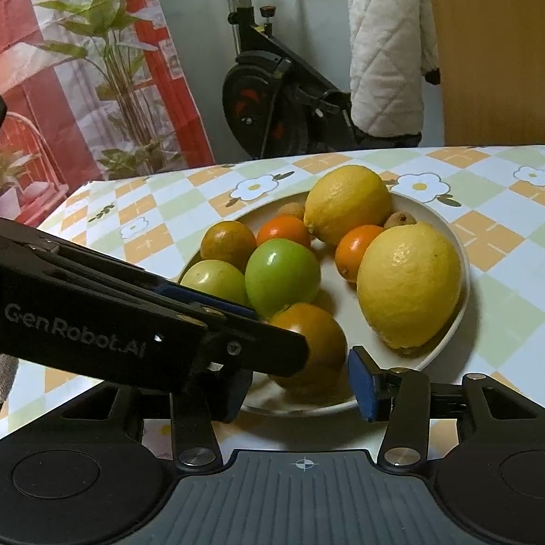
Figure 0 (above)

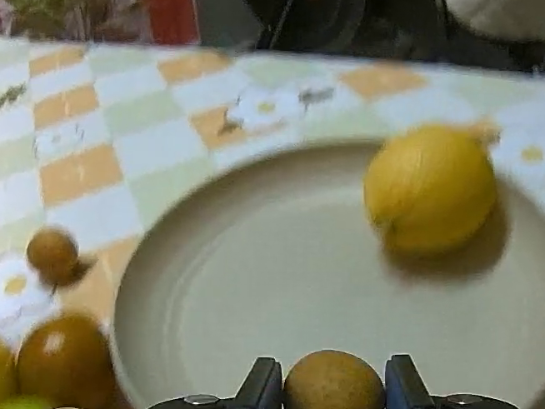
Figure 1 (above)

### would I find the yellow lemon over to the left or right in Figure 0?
right

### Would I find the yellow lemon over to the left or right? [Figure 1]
right

